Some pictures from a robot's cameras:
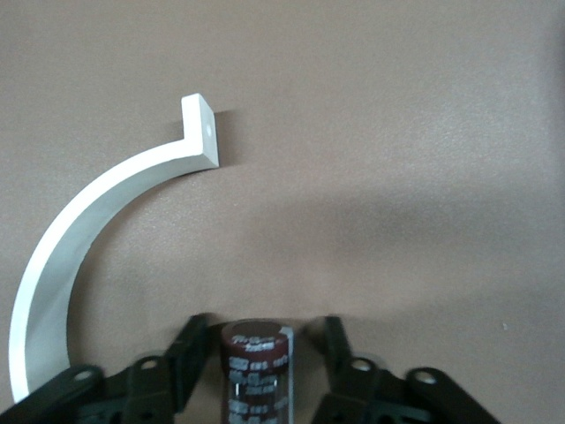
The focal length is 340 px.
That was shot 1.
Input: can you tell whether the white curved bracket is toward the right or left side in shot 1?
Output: Left.
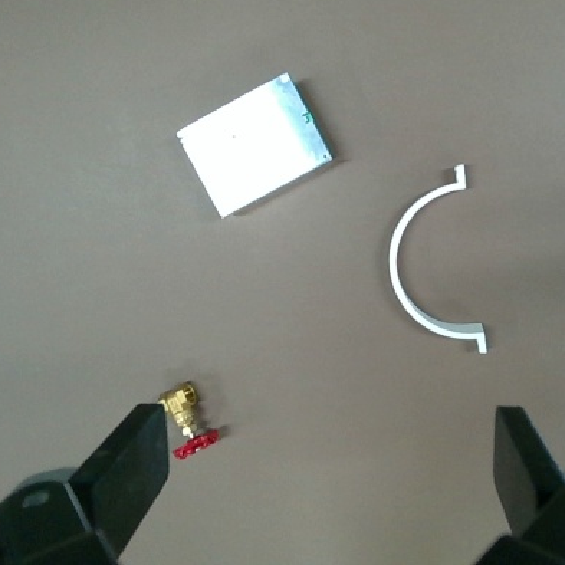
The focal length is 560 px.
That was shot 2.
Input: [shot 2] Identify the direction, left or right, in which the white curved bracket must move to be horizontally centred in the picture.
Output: Left.
